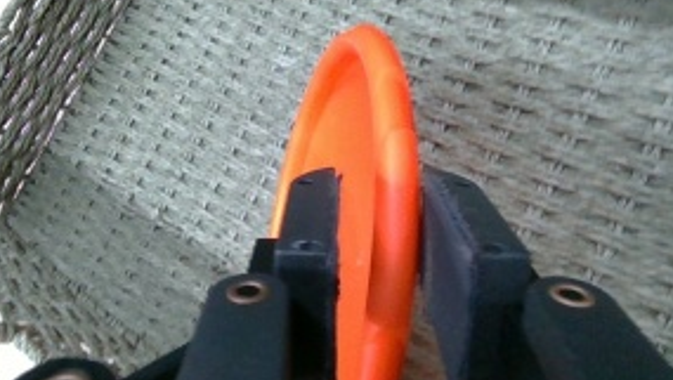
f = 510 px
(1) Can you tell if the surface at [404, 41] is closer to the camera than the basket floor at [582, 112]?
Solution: No.
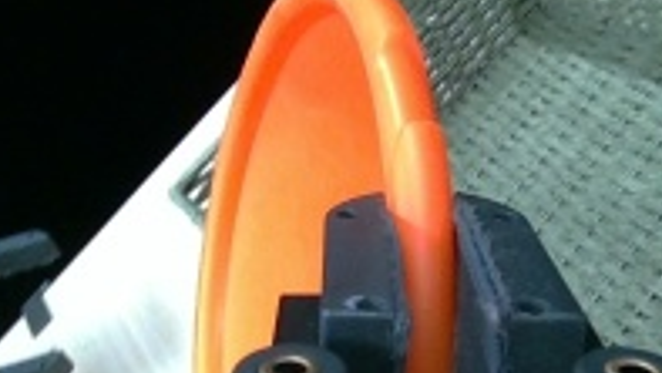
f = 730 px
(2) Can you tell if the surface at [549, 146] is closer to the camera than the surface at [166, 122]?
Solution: Yes.
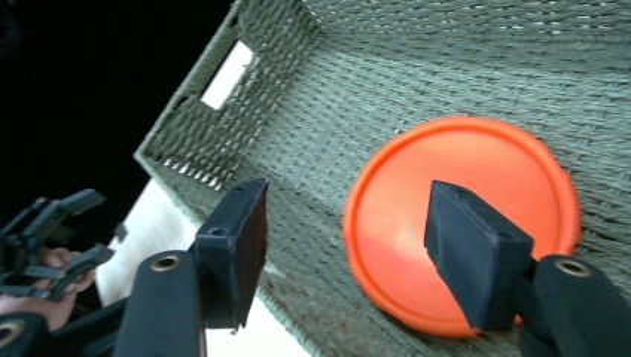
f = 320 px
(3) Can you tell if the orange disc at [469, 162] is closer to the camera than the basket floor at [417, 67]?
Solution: Yes.
